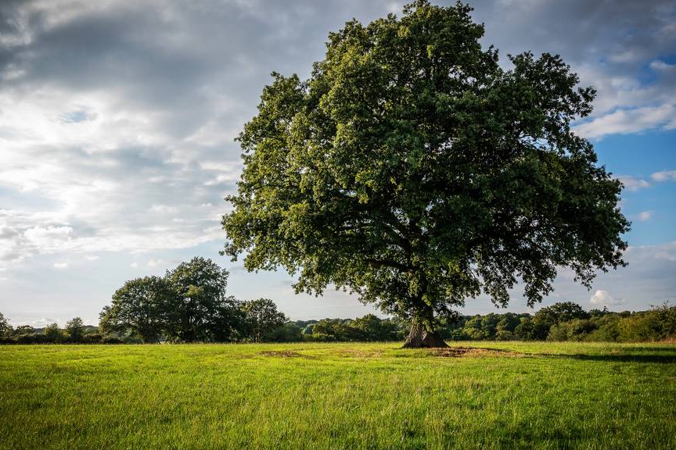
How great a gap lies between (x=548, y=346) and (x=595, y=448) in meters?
30.7

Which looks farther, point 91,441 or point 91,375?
point 91,375

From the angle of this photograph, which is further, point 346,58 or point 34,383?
point 346,58

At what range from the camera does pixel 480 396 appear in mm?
10518

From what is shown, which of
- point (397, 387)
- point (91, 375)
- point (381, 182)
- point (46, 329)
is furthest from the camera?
point (46, 329)

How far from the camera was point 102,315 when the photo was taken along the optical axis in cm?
7129

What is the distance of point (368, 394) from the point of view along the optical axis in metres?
10.6

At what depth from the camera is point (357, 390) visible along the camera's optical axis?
443 inches

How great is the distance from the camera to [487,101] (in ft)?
72.4

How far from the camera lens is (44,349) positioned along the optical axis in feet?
89.8

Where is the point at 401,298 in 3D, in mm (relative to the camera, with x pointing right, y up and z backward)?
(5119, -5898, -30656)

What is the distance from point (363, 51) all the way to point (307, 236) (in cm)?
1336

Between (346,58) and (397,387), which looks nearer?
(397,387)

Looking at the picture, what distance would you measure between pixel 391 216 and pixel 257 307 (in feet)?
196

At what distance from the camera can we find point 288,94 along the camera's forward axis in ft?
90.8

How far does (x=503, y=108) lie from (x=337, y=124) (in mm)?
9723

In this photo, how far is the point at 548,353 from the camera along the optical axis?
81.3 feet

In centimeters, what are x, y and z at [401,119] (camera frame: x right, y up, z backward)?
(382, 635, -2286)

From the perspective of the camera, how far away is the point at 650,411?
898 centimetres

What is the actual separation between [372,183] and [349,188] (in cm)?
282

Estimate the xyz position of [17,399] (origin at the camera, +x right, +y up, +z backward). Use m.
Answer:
(-8.31, -4.53, -10.07)

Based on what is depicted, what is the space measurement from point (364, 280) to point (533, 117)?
1764cm

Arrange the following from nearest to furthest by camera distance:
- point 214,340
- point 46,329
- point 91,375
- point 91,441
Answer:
1. point 91,441
2. point 91,375
3. point 46,329
4. point 214,340
